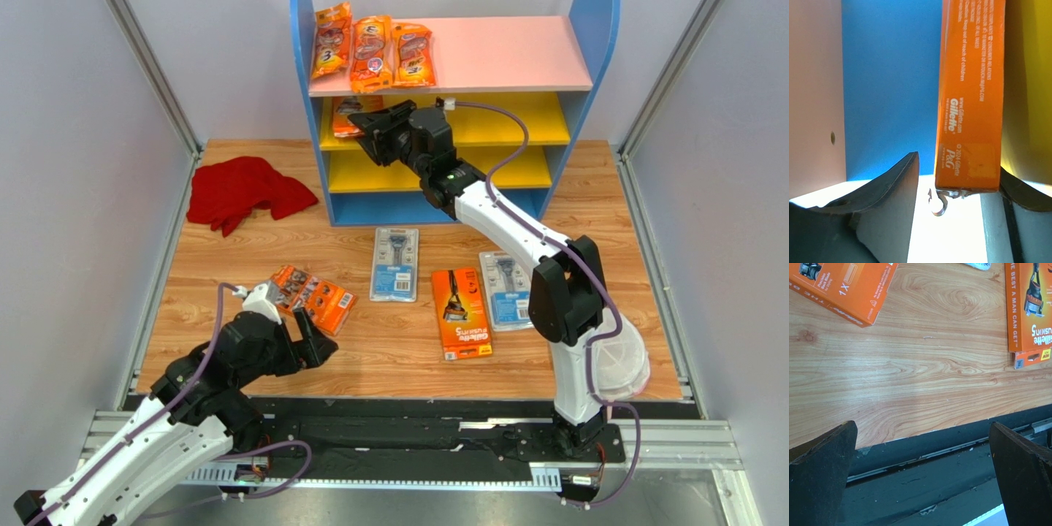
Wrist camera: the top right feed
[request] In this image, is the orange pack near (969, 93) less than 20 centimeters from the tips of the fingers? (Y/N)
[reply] Y
